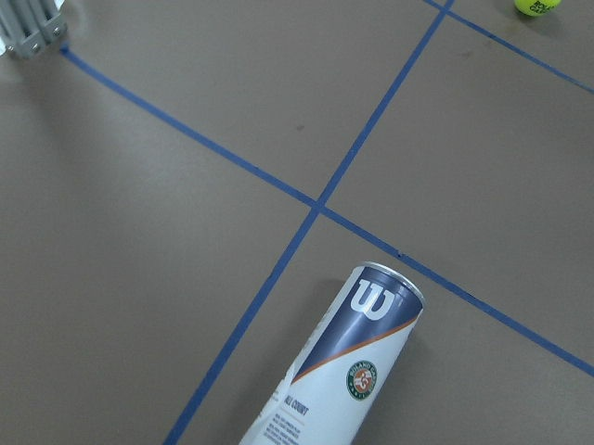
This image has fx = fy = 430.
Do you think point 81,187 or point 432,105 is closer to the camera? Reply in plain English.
Point 81,187 is nearer.

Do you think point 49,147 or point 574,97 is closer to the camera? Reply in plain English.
Point 49,147 is nearer.

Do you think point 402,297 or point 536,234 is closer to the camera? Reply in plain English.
Point 402,297 is nearer.

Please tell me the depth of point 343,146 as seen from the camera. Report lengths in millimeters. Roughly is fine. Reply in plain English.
About 515 millimetres.

